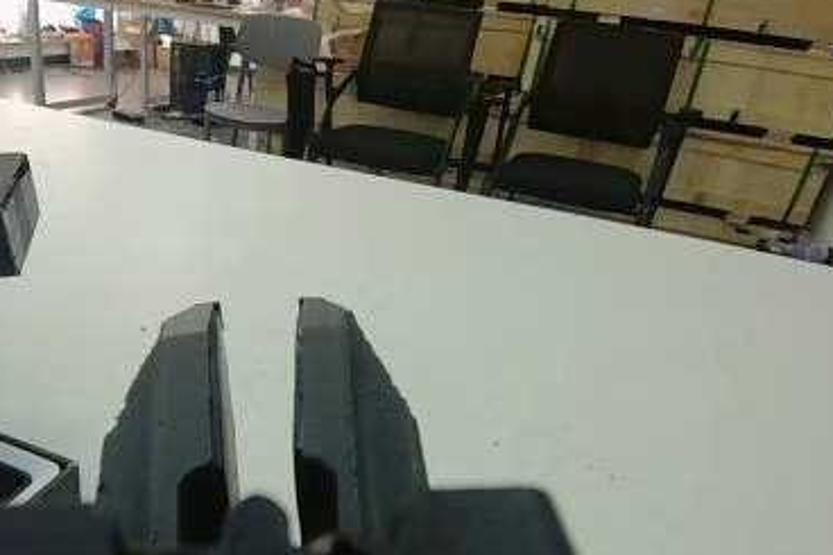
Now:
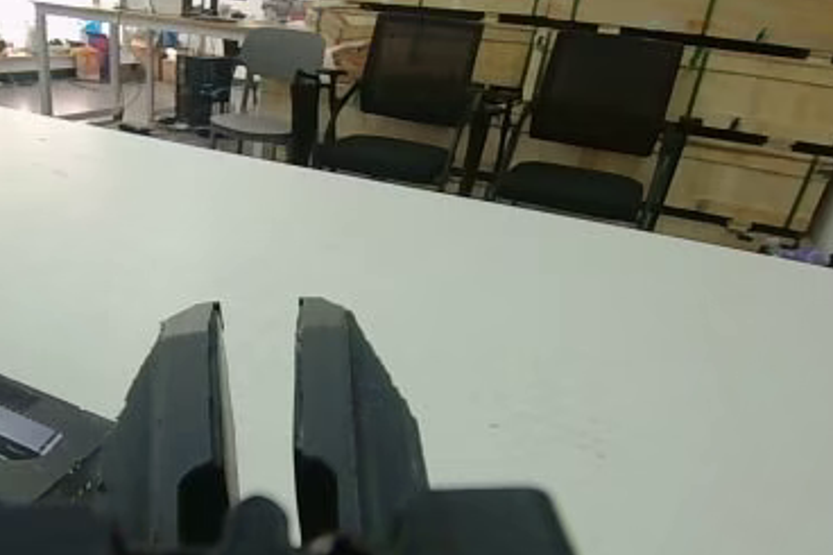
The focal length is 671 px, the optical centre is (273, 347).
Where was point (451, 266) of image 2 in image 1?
[456, 266]
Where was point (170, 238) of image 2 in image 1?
[165, 236]
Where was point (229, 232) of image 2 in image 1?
[226, 229]
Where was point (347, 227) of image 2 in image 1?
[348, 224]
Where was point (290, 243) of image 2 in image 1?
[290, 241]
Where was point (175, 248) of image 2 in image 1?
[170, 246]
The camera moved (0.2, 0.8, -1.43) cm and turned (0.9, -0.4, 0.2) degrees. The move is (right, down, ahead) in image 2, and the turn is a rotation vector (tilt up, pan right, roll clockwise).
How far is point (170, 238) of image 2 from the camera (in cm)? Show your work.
Same point in image 1: (165, 236)
Lens distortion: small
With the camera's turn undone = (165, 236) rotated by (-0.9, 0.4, -0.2) degrees = (170, 247)
Disparity in y = 247 - 238 = 9 px, too small to triangulate
Estimated depth: about 42.9 cm
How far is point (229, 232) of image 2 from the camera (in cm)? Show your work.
Same point in image 1: (226, 229)
Lens distortion: small
With the camera's turn undone = (226, 229) rotated by (-0.9, 0.4, -0.2) degrees = (230, 240)
Disparity in y = 240 - 232 = 8 px, too small to triangulate
Estimated depth: about 44.4 cm
